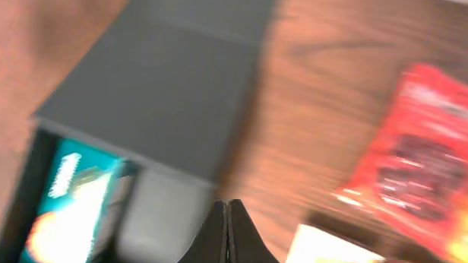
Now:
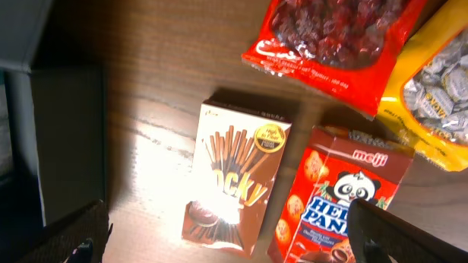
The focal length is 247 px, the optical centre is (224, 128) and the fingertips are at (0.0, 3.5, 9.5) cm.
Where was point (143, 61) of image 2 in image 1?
[258, 180]
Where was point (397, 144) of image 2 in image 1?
out of view
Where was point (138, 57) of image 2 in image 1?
[255, 176]
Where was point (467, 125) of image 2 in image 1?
out of view
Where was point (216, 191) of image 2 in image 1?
out of view
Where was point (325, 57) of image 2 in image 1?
[407, 206]
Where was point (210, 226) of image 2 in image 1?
out of view
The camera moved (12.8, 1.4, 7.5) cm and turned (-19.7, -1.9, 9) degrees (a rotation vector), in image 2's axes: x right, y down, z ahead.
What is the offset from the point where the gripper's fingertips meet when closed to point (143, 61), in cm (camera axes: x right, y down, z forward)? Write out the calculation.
In image 1: (258, 180)
Lens distortion: small
Without the rotation = (258, 180) rotated by (19.7, 1.9, -9) degrees = (267, 88)
Disparity in x = 267 - 143 = 124 px
Pixels from centre = 267 - 224 = 43 px
Depth = (focal length * move right - pixels from centre * move ahead) / disparity = (247 * 12.8 - 43 * 7.5) / 124 = (3161.6 - 322.5) / 124 = 2839.1 / 124 = 22.9 cm
Right of the camera = (x - centre x) * depth / focal length = (143 - 224) * 22.9 / 247 = -7.5 cm
Down from the camera = (y - centre y) * depth / focal length = (61 - 128) * 22.9 / 247 = -6.2 cm
Offset = (right, down, depth) - fingertips = (-7.5, -6.2, 22.9) - (0.0, 3.5, 9.5) = (-7.5, -9.7, 13.4) cm
Would the fingertips close on that exact spot? no
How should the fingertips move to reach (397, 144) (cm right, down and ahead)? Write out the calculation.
In image 1: out of view, so can't triangulate
Depth: about 20.0 cm
Right of the camera: about 14.2 cm
Down from the camera: about 1.3 cm
Offset = (right, down, depth) - fingertips = (14.2, 1.3, 20.0) - (0.0, 3.5, 9.5) = (14.2, -2.2, 10.5) cm
Would the fingertips close on that exact spot? no
